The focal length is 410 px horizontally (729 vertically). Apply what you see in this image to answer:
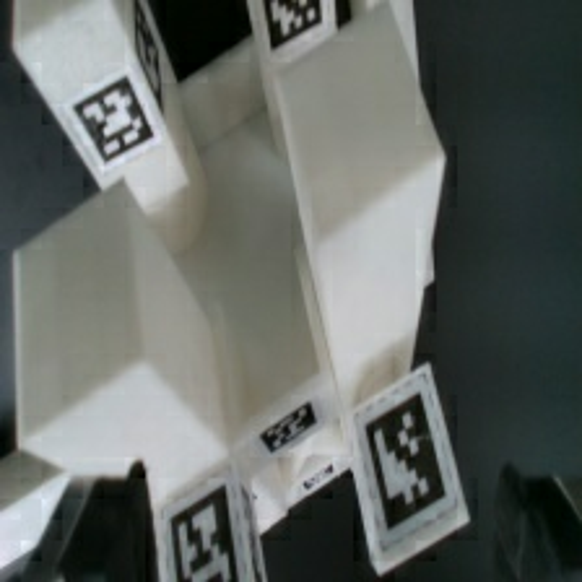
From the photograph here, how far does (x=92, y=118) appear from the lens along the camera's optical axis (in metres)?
0.129

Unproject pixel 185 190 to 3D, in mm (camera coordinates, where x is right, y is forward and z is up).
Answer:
(-42, 157, 21)

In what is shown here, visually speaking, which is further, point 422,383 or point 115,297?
point 422,383

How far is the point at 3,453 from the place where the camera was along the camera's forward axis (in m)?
0.238

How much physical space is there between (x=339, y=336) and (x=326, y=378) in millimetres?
33

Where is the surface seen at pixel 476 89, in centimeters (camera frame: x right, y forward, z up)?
(10.1, 22.9, 6.2)

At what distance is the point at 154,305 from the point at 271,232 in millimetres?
77

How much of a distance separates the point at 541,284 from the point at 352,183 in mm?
246

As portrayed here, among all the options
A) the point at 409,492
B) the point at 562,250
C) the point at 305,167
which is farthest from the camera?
the point at 562,250

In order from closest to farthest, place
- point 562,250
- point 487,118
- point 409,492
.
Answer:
point 409,492 < point 487,118 < point 562,250

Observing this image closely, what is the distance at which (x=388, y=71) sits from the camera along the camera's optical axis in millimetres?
91

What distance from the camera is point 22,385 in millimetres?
87

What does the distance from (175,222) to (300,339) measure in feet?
0.186

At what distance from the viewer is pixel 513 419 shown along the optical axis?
0.309m

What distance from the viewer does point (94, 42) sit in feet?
0.379

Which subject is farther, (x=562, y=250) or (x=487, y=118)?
(x=562, y=250)

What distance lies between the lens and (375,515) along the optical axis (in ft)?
0.432

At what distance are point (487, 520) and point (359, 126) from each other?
0.314 metres

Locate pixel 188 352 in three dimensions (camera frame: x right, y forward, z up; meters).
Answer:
(-0.030, 0.115, -0.010)

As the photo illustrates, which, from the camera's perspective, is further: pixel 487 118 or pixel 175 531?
pixel 487 118

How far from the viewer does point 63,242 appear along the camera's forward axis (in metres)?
0.094

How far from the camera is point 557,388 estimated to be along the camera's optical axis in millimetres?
309

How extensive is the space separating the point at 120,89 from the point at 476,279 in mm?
223
